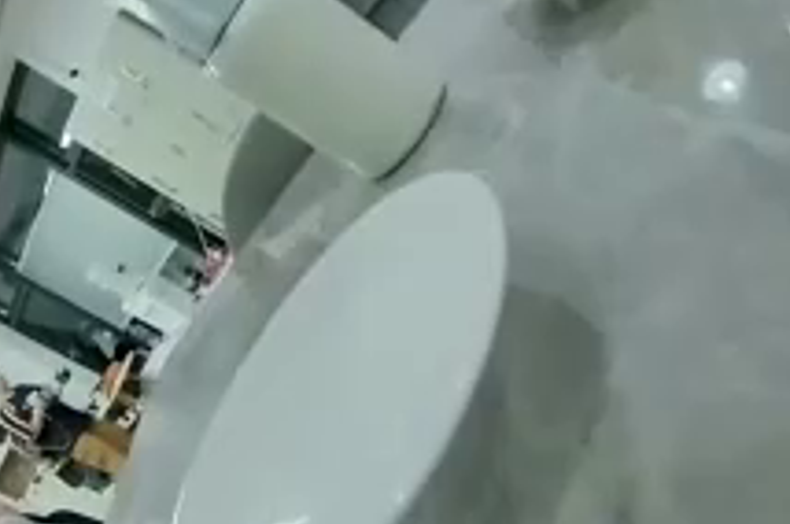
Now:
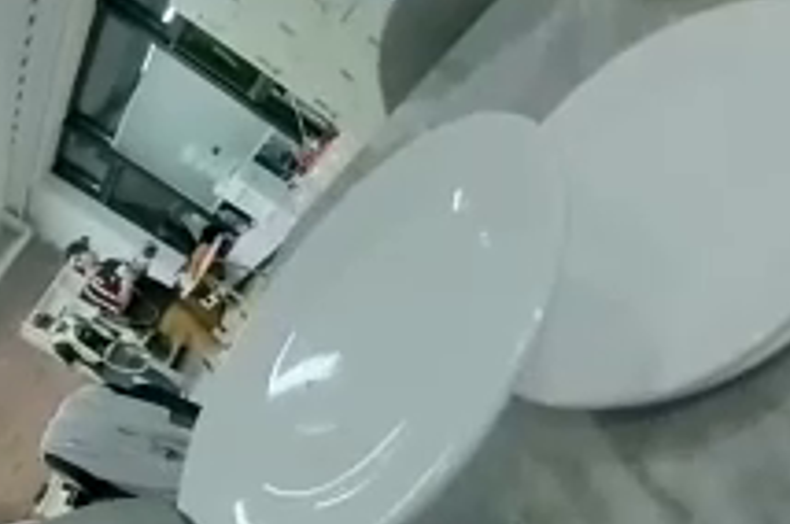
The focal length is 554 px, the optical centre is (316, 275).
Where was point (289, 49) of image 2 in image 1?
[182, 169]
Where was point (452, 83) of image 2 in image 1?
[270, 239]
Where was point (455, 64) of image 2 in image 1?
[279, 217]
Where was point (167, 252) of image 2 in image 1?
[81, 373]
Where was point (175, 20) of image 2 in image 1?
[72, 146]
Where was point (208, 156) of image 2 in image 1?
[113, 274]
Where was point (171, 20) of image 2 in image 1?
[68, 146]
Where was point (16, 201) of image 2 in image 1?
out of view
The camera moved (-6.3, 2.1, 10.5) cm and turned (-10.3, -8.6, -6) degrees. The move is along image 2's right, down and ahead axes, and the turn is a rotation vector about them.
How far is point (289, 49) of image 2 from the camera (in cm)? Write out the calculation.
In image 1: (182, 169)
Lens distortion: too large to triangulate
Depth by eye ≈ 305.9 cm
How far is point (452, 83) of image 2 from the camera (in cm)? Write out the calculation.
In image 1: (270, 239)
Lens distortion: too large to triangulate
Depth by eye ≈ 42.3 cm
